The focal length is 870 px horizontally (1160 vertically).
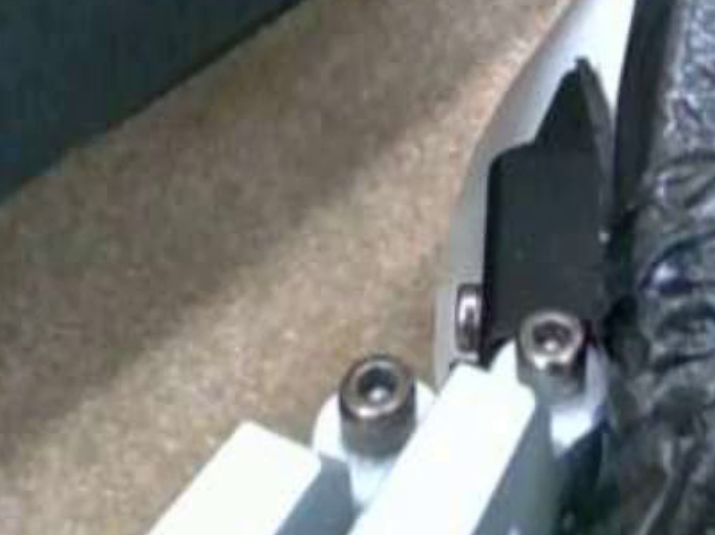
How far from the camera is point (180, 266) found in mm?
449

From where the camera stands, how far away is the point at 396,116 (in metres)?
0.485

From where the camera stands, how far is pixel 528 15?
51.7 cm

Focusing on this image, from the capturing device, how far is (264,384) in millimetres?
438

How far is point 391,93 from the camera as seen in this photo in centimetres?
48.9

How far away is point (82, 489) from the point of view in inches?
16.42

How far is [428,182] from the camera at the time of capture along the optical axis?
18.77 inches

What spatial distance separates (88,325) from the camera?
0.436 m
